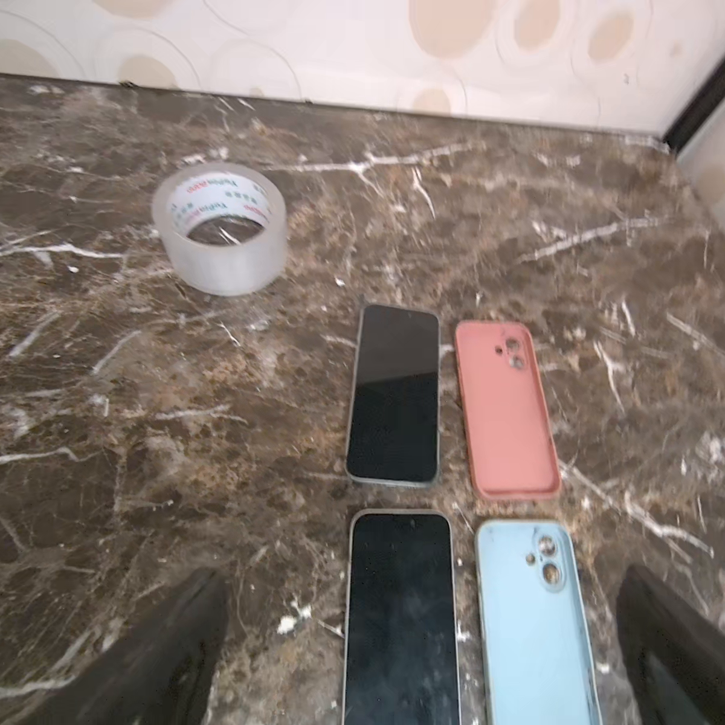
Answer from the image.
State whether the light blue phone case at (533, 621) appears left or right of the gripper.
right
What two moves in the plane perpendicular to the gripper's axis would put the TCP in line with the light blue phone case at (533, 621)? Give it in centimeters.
right 8 cm, then down 19 cm
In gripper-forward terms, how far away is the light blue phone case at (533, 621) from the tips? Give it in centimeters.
12 cm
